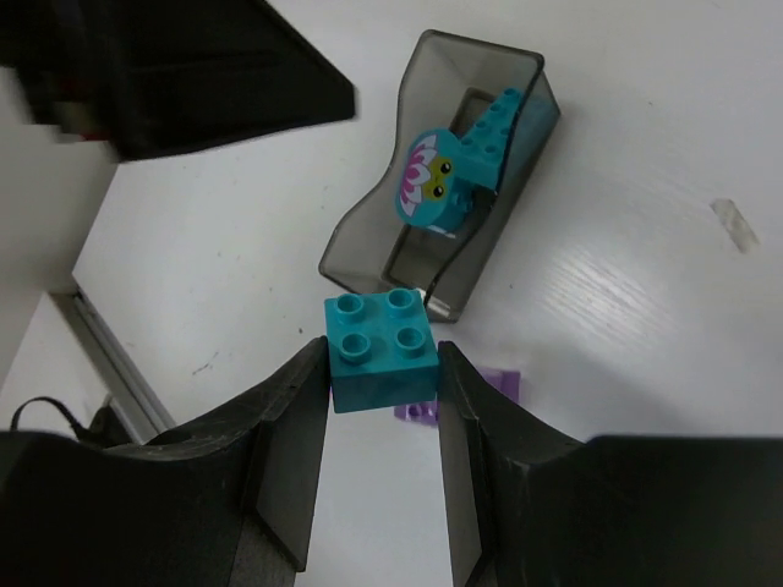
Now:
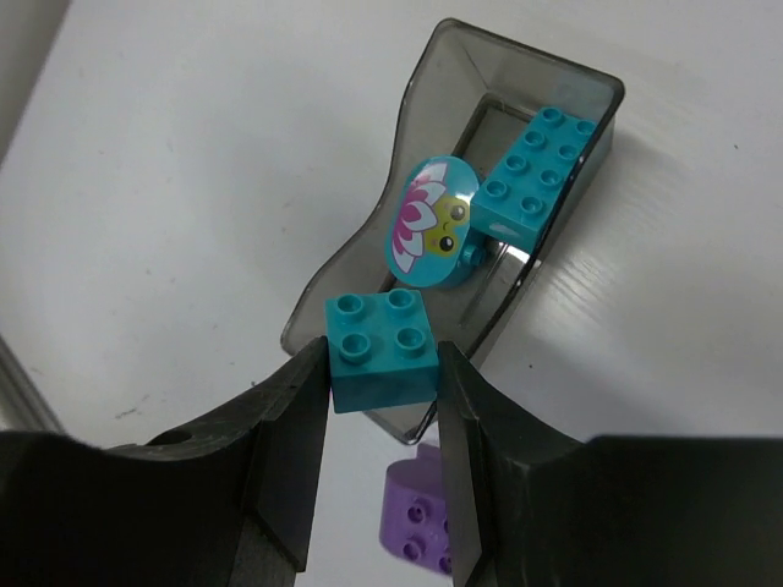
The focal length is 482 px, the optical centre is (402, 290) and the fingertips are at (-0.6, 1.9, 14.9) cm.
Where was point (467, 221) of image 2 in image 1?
[452, 173]
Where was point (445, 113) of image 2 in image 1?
[436, 100]
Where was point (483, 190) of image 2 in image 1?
[459, 145]
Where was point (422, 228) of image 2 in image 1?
[421, 182]
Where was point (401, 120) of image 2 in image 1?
[400, 105]
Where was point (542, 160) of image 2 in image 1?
[501, 122]
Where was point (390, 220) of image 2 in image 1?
[397, 179]
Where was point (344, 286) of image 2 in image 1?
[365, 231]
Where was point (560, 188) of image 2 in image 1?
[507, 135]
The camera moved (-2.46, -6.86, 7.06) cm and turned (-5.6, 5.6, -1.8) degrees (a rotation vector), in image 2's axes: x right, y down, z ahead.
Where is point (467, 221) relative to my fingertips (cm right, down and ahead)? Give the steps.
Same point in image 1: (452, 173)
Lens distortion: small
With the camera's turn undone = (452, 173) rotated by (5.6, -5.6, 1.8) degrees = (410, 123)
Disparity in y = 123 − 221 = -98 px
Pixels from centre = 123 − 290 = -167 px
Depth = (focal length × move down − pixels from centre × move ahead) / disparity = (482 × (-6.86) − (-167) × 7.06) / (-98) = (-3306.52 − (-1179.02)) / (-98) = -2127.5 / (-98) = 21.7 cm
Right of the camera = (x − centre x) × depth / focal length = (467 − 402) × 21.7 / 482 = 2.9 cm
Down from the camera = (y − centre y) × depth / focal length = (221 − 290) × 21.7 / 482 = -3.1 cm
Offset = (right, down, depth) − fingertips = (2.9, -3.1, 21.7) − (-0.6, 1.9, 14.9) = (3.5, -5.0, 6.8) cm
Would closing now pinch that exact spot? no
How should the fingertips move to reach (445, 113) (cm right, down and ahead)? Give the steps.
Same point in image 1: (436, 100)
Lens distortion: small
With the camera's turn undone = (436, 100) rotated by (5.6, -5.6, 1.8) degrees = (396, 44)
Disparity in y = 44 − 113 = -69 px
Pixels from centre = 44 − 290 = -246 px
Depth = (focal length × move down − pixels from centre × move ahead) / disparity = (482 × (-6.86) − (-246) × 7.06) / (-69) = (-3306.52 − (-1736.76)) / (-69) = -1569.76 / (-69) = 22.8 cm
Right of the camera = (x − centre x) × depth / focal length = (445 − 402) × 22.8 / 482 = 2.0 cm
Down from the camera = (y − centre y) × depth / focal length = (113 − 290) × 22.8 / 482 = -8.4 cm
Offset = (right, down, depth) − fingertips = (2.0, -8.4, 22.8) − (-0.6, 1.9, 14.9) = (2.6, -10.3, 7.9) cm
Would closing now pinch that exact spot? no
